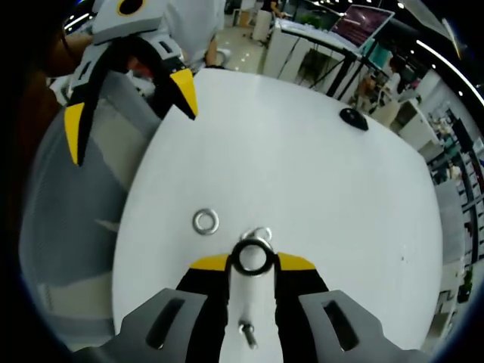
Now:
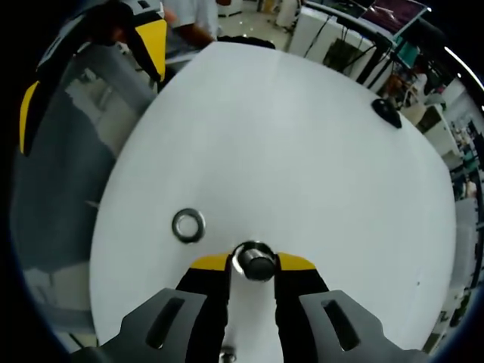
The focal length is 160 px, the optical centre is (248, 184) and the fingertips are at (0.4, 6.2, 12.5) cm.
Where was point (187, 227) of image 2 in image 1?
[205, 223]
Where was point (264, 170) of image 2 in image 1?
[257, 177]
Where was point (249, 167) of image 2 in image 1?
[245, 176]
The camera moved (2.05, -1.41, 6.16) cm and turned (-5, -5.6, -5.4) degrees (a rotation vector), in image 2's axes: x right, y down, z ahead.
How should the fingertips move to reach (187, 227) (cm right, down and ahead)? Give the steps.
Match in image 1: (205, 223)
Lens distortion: small
With the camera's turn undone = (205, 223) rotated by (5, 5.6, 5.4) degrees = (219, 204)
Parallax in x = 219 - 187 = 32 px
Pixels from centre = 219 - 248 = -29 px
Depth = (focal length × move right - pixels from centre × move ahead) / parallax = (160 × 2.05 - (-29) × 6.16) / 32 = (328 - (-178.64)) / 32 = 506.64 / 32 = 15.8 cm
Right of the camera ≈ -6.5 cm
Down from the camera ≈ 4.6 cm
Offset = (right, down, depth) - fingertips = (-6.5, 4.6, 15.8) - (0.4, 6.2, 12.5) = (-6.9, -1.6, 3.3) cm
Between the fingers? no
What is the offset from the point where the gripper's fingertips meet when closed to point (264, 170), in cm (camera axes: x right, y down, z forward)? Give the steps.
Match in image 1: (257, 177)
Lens distortion: small
With the camera's turn undone = (257, 177) rotated by (5, 5.6, 5.4) degrees = (274, 164)
Parallax in x = 274 - 264 = 10 px
Pixels from centre = 274 - 248 = 26 px
Depth = (focal length × move right - pixels from centre × move ahead) / parallax = (160 × 2.05 - 26 × 6.16) / 10 = (328 - 160.16) / 10 = 167.84 / 10 = 16.8 cm
Right of the camera = (x - centre x) × depth / focal length = (264 - 248) × 16.8 / 160 = 1.7 cm
Down from the camera = (y - centre y) × depth / focal length = (170 - 184) × 16.8 / 160 = -1.5 cm
Offset = (right, down, depth) - fingertips = (1.7, -1.5, 16.8) - (0.4, 6.2, 12.5) = (1.3, -7.7, 4.3) cm
Between the fingers? no
